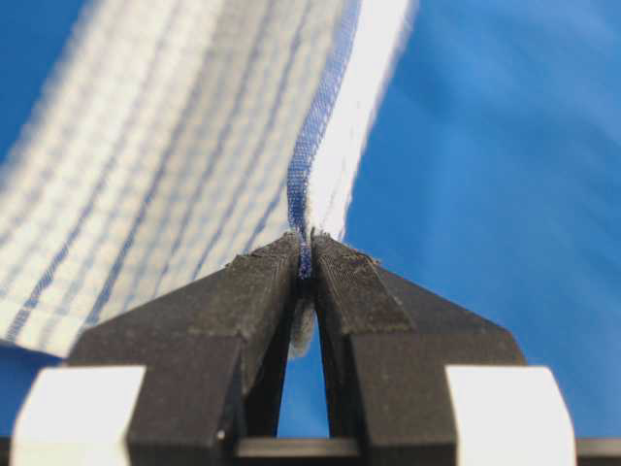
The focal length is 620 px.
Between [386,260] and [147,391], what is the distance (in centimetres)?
21.3

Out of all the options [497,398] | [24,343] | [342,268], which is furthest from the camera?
[24,343]

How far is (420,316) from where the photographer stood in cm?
10.1

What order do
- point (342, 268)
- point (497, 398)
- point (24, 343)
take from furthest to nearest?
point (24, 343), point (342, 268), point (497, 398)

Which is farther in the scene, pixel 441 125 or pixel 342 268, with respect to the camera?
pixel 441 125

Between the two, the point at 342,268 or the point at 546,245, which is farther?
the point at 546,245

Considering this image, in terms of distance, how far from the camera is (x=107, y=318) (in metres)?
0.275

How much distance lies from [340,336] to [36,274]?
0.226m

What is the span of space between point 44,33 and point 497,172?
0.254 m

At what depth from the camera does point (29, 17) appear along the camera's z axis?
345 millimetres

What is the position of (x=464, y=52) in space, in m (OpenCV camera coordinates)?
(0.088, -0.094, 0.330)

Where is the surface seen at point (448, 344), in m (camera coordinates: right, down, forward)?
(0.022, 0.017, 0.090)

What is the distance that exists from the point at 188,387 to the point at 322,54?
0.904 ft

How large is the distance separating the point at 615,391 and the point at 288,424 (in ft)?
0.450

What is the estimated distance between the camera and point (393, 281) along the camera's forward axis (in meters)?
0.121

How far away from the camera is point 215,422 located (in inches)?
2.85

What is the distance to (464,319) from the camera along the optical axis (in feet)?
0.321

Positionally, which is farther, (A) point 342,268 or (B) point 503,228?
(B) point 503,228

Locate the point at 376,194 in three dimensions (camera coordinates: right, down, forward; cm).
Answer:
(3.7, -1.6, 29.7)

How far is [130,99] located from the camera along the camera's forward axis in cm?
32.2

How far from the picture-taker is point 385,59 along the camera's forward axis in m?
0.329

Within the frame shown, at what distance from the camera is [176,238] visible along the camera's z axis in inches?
11.49

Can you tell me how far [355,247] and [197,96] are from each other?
0.385ft
